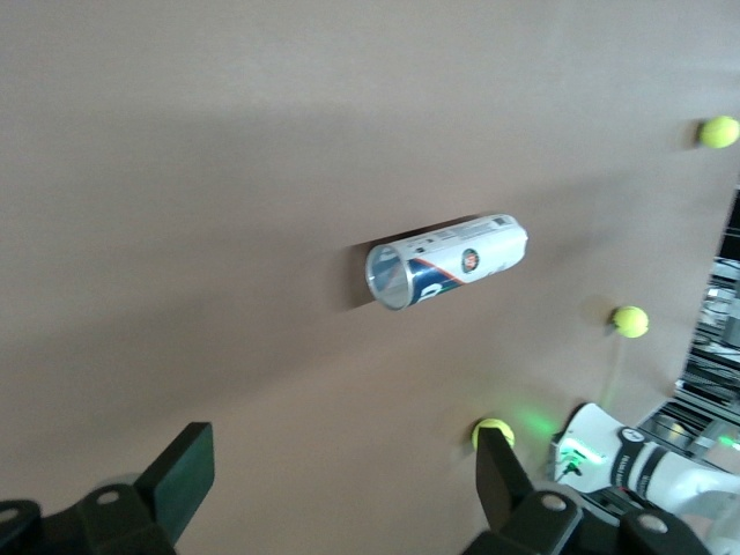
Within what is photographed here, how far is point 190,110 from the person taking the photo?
14.08 inches

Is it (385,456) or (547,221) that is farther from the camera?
(547,221)

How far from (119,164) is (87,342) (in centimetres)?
14.5

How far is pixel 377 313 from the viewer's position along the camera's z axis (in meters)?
0.548

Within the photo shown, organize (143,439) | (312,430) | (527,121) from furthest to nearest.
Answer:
(527,121) > (312,430) > (143,439)

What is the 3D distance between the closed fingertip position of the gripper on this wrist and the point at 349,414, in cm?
41.7

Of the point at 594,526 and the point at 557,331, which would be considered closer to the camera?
the point at 594,526

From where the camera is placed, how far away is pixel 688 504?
2.730 feet

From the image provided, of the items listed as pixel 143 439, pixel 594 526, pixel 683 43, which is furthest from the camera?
pixel 683 43

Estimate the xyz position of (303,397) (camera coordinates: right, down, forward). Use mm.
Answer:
(-80, 131, 512)

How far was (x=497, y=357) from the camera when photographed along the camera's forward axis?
2.446 feet

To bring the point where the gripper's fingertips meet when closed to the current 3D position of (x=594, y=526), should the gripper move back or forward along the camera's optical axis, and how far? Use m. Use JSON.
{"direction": "back", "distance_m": 0.060}

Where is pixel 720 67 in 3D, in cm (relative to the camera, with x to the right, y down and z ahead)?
(75.5, -46.7, 96.8)

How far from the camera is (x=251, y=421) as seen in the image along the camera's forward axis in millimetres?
478

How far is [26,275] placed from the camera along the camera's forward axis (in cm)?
32.2

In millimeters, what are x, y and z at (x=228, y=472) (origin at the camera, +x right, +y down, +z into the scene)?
(-156, 204, 478)

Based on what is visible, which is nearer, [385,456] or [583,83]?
[385,456]

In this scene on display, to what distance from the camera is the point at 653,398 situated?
135.4cm

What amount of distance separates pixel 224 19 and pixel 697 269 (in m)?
1.397

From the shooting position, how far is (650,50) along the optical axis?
30.26 inches

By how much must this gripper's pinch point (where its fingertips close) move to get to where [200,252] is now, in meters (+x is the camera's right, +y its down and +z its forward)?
(-0.142, -0.089, 0.230)

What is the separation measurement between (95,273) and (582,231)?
750mm

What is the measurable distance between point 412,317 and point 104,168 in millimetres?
383

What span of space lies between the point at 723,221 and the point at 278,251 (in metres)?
1.397

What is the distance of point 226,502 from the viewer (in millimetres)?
487

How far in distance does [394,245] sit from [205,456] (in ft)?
1.197

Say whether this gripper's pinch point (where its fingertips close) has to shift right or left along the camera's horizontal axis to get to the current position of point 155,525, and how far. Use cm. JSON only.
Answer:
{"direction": "left", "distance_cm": 3.4}
